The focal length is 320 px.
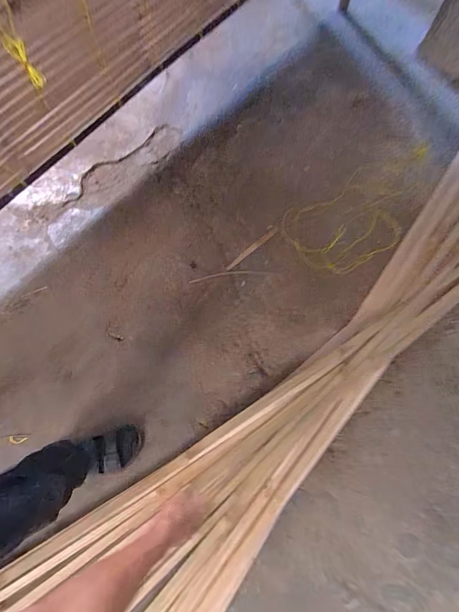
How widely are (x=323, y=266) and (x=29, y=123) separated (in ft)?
2.869

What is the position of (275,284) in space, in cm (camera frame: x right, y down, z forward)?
(13.8, -6.5, 97.9)

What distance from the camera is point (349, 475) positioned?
0.812 m

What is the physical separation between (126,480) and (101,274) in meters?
0.563

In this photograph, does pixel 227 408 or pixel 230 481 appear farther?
pixel 227 408

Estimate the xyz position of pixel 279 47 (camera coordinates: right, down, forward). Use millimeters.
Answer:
(194, -1002, 1248)

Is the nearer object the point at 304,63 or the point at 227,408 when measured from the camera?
the point at 227,408

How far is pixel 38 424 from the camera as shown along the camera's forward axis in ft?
2.805

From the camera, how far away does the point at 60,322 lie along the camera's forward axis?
3.024 feet

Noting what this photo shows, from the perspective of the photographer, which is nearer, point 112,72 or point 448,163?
point 112,72

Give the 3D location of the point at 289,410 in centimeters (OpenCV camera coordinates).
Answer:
(15.0, 26.4, 81.1)

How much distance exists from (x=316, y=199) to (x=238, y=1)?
70.6 centimetres

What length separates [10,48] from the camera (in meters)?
0.634

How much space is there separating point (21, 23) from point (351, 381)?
3.508 feet

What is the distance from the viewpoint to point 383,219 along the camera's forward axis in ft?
3.367

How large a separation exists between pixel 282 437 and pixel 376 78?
1333 millimetres

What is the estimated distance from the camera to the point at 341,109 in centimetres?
118.2

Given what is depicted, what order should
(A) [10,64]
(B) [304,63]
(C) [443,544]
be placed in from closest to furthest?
(A) [10,64] → (C) [443,544] → (B) [304,63]

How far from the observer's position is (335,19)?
4.282 ft

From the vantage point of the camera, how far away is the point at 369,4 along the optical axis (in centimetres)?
138.0

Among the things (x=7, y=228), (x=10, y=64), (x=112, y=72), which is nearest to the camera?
(x=10, y=64)

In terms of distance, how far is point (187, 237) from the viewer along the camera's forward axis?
1043mm

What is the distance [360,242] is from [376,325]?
28.7cm
